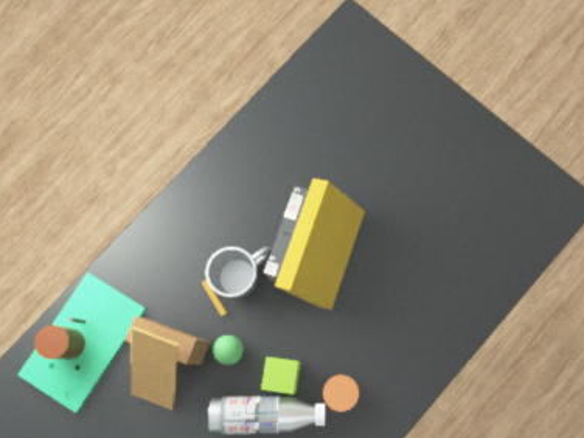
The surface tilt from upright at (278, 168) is 90°.
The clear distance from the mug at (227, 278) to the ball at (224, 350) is 55 mm.
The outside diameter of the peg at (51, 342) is 48 mm.
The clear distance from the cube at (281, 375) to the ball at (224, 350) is 39 mm.
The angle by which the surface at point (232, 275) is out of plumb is 89°.
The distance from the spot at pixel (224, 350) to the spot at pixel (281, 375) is 91 mm.
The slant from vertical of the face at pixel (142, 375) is 38°.
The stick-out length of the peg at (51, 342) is 60 mm.
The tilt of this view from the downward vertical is 14°.
